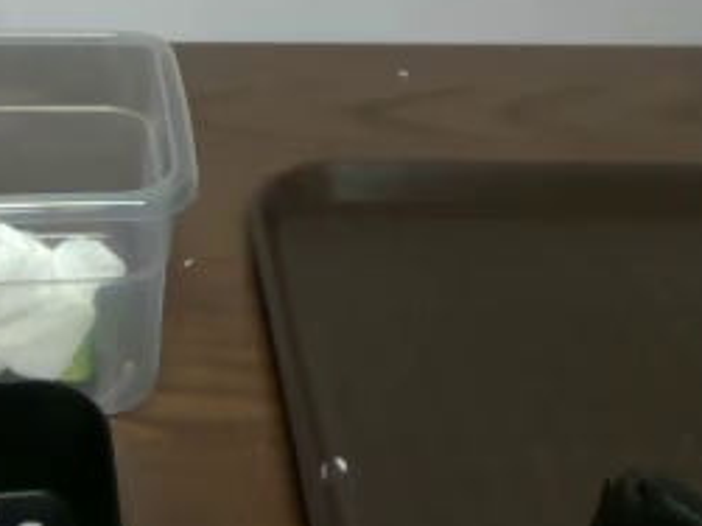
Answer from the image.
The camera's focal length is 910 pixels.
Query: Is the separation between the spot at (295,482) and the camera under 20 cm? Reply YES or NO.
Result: NO
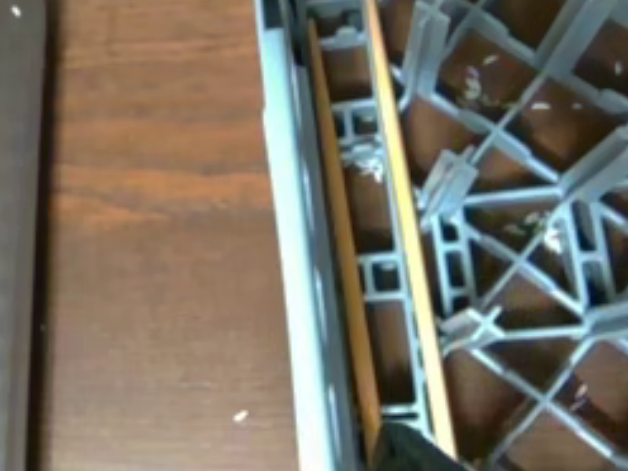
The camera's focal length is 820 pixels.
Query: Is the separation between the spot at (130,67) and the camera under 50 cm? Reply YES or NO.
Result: YES
